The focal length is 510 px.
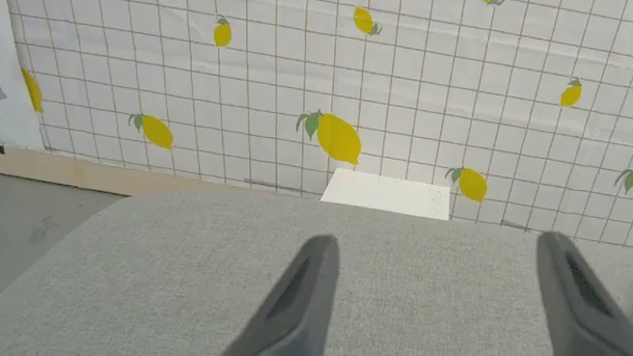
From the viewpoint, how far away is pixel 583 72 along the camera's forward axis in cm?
79.0

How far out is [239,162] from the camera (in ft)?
3.387

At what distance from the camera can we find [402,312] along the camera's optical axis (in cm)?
32.2

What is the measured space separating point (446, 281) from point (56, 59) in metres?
0.904

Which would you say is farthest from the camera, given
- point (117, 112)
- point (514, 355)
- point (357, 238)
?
point (117, 112)

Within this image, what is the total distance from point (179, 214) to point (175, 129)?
0.615 meters

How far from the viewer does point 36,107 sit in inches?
42.52

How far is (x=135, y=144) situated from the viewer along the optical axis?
107.0cm

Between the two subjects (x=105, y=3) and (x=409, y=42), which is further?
(x=105, y=3)

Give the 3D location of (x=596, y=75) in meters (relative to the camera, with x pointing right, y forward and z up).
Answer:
(0.458, 0.788, 0.174)

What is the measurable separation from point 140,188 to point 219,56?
0.330m

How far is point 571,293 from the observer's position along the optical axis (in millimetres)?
100

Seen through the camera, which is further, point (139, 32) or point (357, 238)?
point (139, 32)

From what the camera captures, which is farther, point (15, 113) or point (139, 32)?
point (15, 113)

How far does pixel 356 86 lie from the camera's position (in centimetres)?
90.2

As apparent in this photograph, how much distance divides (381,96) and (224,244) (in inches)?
22.16

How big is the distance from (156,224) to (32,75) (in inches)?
29.91

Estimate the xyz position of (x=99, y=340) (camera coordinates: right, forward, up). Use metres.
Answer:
(-0.121, 0.308, -0.092)

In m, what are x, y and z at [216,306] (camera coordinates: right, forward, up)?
(-0.062, 0.333, -0.081)

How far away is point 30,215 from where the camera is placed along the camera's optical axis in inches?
42.84

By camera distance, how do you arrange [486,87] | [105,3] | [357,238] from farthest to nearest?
[105,3] → [486,87] → [357,238]

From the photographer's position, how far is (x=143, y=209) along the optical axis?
1.489 ft

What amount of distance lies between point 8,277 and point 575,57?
39.35 inches
